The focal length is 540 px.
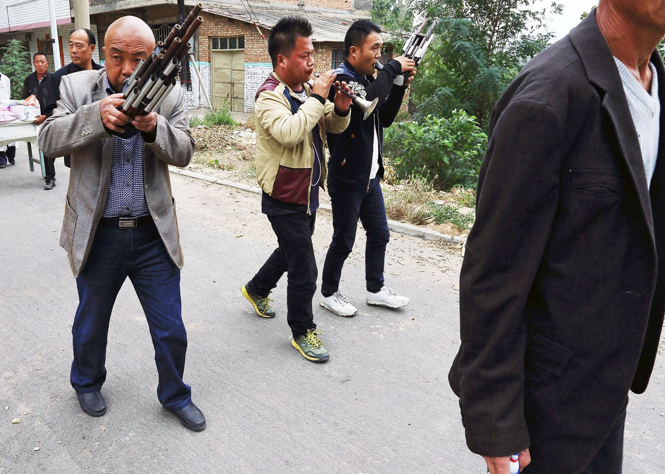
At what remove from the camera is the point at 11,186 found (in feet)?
25.6

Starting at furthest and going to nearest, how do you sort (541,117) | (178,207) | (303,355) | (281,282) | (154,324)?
(178,207) → (281,282) → (303,355) → (154,324) → (541,117)

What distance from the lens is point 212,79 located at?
64.1 feet

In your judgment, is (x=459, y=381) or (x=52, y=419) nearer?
(x=459, y=381)

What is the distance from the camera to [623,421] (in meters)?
1.57

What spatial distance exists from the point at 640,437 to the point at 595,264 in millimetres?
2171

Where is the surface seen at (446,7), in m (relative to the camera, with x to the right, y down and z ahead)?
(2.16, -4.45, 10.74)

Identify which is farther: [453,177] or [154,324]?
[453,177]

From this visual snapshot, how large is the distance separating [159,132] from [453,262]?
350cm

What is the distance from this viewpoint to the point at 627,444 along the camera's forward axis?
292cm

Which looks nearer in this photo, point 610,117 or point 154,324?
point 610,117

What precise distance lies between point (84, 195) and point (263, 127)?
1160 millimetres

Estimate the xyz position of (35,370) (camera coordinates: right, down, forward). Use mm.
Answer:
(-1847, 831, 3194)

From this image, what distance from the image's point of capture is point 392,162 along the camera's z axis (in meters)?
8.24

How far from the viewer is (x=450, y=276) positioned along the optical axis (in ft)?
16.3

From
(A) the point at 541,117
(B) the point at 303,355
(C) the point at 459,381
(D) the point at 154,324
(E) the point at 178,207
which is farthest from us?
(E) the point at 178,207

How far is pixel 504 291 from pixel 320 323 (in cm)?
278

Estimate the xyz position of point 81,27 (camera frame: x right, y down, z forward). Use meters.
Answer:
(-4.06, -3.39, 8.30)

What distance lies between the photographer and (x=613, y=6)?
1.30 metres

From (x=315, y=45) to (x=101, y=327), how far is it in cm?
1819

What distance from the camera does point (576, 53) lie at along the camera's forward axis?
128 cm

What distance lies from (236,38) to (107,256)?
17666mm

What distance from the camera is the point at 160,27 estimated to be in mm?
19800
